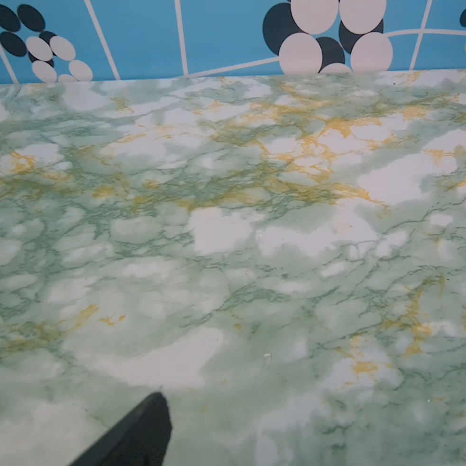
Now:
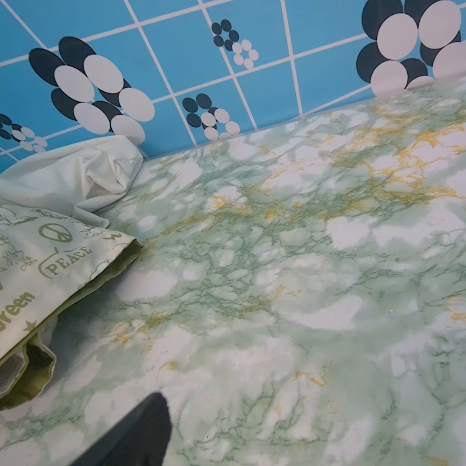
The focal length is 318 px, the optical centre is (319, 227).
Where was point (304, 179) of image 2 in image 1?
[169, 150]
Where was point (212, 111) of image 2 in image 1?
[47, 38]
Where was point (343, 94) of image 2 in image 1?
[244, 62]
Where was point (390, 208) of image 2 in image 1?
[283, 204]
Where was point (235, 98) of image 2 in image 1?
[86, 27]
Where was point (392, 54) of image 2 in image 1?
[307, 25]
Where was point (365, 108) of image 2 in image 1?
[268, 80]
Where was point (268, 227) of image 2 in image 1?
[94, 210]
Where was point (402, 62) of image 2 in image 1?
[318, 39]
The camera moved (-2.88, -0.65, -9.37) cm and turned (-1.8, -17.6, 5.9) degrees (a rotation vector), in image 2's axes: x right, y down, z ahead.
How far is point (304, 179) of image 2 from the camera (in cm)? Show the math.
Match in image 1: (169, 150)
Lens distortion: small
Corrected for the turn = (169, 150) rotated by (1.8, 17.6, -5.9) degrees = (269, 157)
Shift in x = 269 - 304 = -35 px
Pixels from centre = 269 - 319 = -50 px
Depth = (focal length × move right - pixels from centre × move ahead) / shift = (318 × (-2.88) - (-50) × (-9.37)) / (-35) = (-915.84 - 468.5) / (-35) = -1384.34 / (-35) = 39.6 cm
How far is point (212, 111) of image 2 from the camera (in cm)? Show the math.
Match in image 1: (47, 38)
Lens distortion: small, but non-square pixels can throw off triangulation
Depth ≈ 52.8 cm
